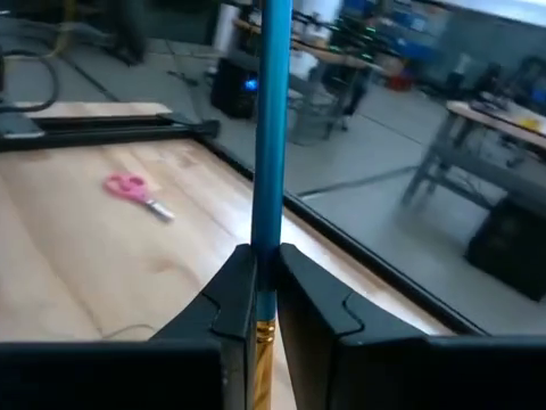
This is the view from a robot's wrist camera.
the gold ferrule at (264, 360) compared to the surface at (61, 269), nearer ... The gold ferrule at (264, 360)
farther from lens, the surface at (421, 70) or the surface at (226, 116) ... The surface at (421, 70)
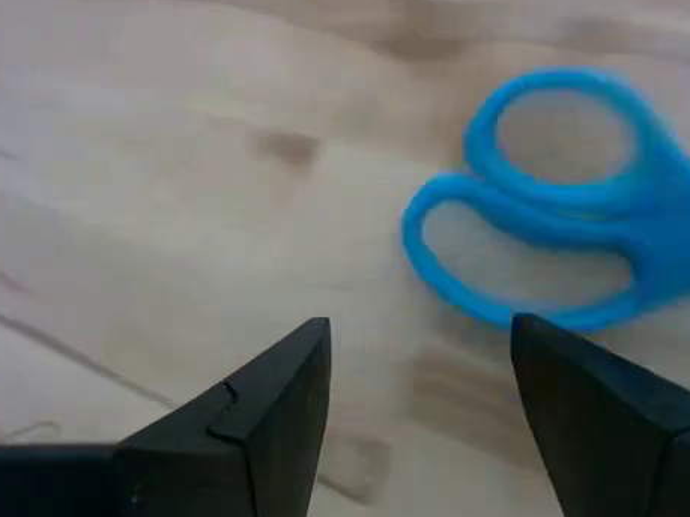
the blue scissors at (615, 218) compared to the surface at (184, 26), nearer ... The blue scissors at (615, 218)
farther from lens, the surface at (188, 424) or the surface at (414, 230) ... The surface at (414, 230)
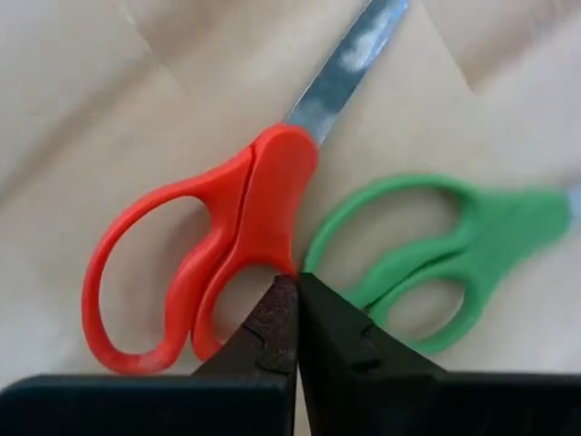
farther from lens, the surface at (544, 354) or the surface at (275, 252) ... The surface at (544, 354)
